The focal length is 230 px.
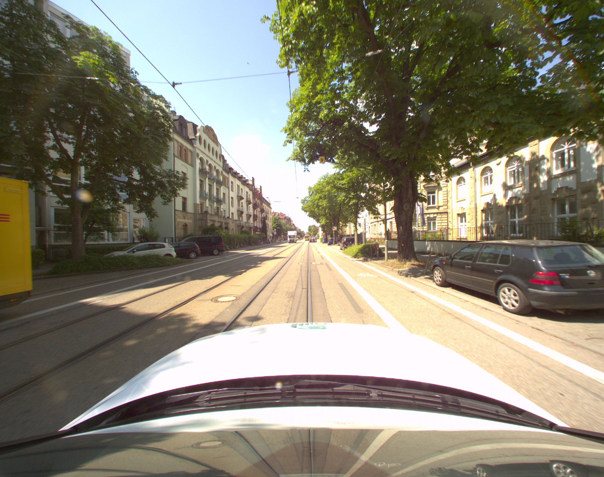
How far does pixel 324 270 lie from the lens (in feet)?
34.4

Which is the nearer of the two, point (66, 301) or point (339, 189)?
point (66, 301)

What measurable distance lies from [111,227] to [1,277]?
20.6 meters

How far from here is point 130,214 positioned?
72.6 feet

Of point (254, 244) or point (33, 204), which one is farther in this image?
point (254, 244)

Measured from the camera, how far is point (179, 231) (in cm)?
3006

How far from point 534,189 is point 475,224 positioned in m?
5.57

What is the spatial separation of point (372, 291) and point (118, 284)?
924 cm

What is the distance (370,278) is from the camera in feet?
28.2

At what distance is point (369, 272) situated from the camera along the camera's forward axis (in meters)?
10.3

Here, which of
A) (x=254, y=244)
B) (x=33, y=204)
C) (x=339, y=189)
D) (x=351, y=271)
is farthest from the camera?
(x=254, y=244)

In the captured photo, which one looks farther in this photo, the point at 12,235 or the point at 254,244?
the point at 254,244

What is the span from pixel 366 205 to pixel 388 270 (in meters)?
12.3

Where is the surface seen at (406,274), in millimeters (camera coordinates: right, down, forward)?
(4043, 1494, 9132)

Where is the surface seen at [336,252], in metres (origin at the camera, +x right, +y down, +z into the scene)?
(3.27, 1.65, 24.56)

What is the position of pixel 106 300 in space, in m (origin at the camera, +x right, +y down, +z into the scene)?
(-5.29, 1.66, 5.99)

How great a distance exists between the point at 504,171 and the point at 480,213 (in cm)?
380

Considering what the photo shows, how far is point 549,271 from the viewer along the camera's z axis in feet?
13.4

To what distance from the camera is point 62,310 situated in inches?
205

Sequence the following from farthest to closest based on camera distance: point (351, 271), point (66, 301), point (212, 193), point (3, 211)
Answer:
point (212, 193)
point (351, 271)
point (66, 301)
point (3, 211)

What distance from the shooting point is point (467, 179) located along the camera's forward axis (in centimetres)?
2102

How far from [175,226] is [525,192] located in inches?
1369

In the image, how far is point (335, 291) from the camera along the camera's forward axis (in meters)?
6.45
